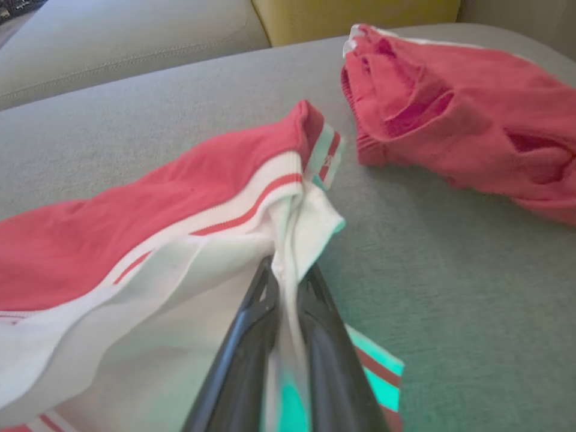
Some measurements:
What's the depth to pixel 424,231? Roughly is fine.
7 inches
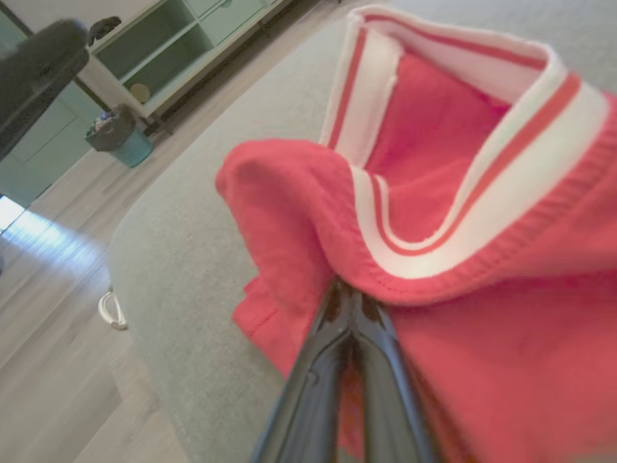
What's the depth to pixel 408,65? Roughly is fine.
5 inches
